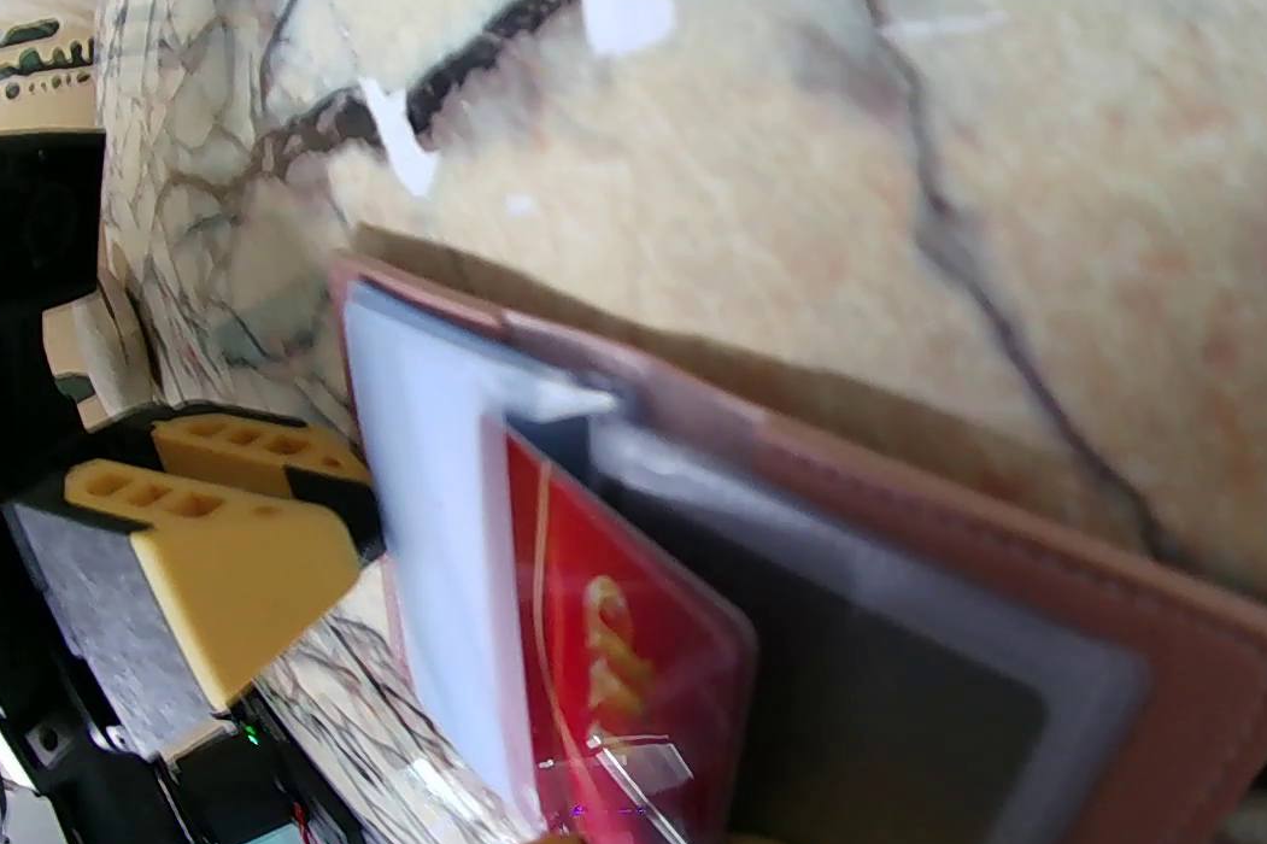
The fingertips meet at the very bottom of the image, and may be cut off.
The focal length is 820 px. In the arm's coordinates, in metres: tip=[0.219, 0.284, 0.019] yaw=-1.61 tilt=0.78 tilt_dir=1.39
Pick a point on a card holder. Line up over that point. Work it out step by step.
Card holder: at (1166, 669)
Where the gripper would land: (676, 803)
Offset right in the picture: about 0.046 m
Offset up in the picture: about 0.039 m
Picture right, in the arm's axes = (cos(yaw), sin(yaw)) = (cos(-1.61), sin(-1.61)) = (-0.039, -0.999)
Picture up, in the arm's axes = (-sin(yaw), cos(yaw)) = (0.999, -0.039)
Move = offset right * picture right + offset up * picture up = 0.046 * (-0.039, -0.999) + 0.039 * (0.999, -0.039) = (0.037, -0.047) m
New position = tip + move = (0.219, 0.284) + (0.037, -0.047) = (0.256, 0.237) m
Distance to move = sqrt(0.037^2 + (-0.047)^2) = 0.060 m
Lined up already (within 0.02 m)? 0.060 >= 0.02, so no
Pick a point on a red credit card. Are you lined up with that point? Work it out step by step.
Red credit card: at (614, 648)
Where the gripper would land: (676, 803)
Offset right in the picture: about -0.009 m
Offset up in the picture: about 0.021 m
Picture right, in the arm's axes = (cos(yaw), sin(yaw)) = (cos(-1.61), sin(-1.61)) = (-0.039, -0.999)
Picture up, in the arm's axes = (-sin(yaw), cos(yaw)) = (0.999, -0.039)
Move = offset right * picture right + offset up * picture up = -0.009 * (-0.039, -0.999) + 0.021 * (0.999, -0.039) = (0.021, 0.008) m
New position = tip + move = (0.219, 0.284) + (0.021, 0.008) = (0.240, 0.292) m
Distance to move = sqrt(0.021^2 + 0.008^2) = 0.022 m
Lined up (within 0.02 m)? 0.022 >= 0.02, so no
